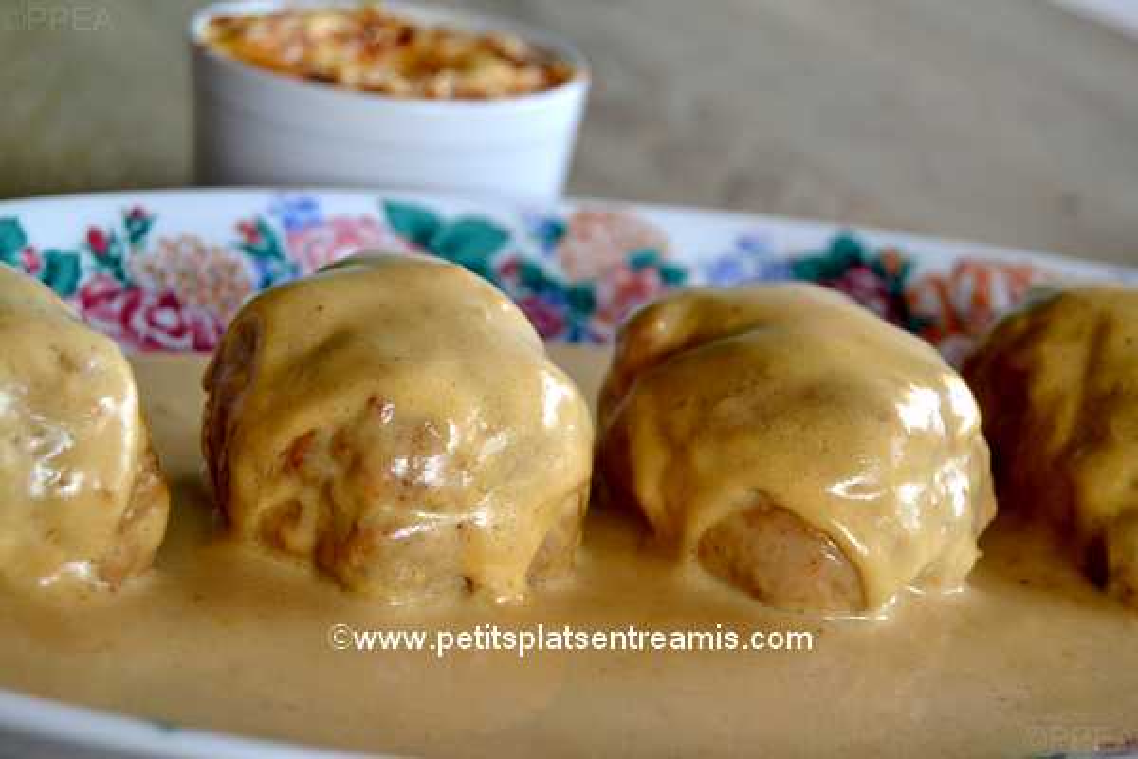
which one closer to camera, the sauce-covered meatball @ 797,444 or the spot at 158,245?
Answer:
the sauce-covered meatball @ 797,444
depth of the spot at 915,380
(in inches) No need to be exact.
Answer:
about 15 in
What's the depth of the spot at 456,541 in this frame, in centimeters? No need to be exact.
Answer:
about 35 cm
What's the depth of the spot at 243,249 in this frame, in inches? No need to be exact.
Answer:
about 18 in
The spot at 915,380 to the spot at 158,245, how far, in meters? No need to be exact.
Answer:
about 0.15 m
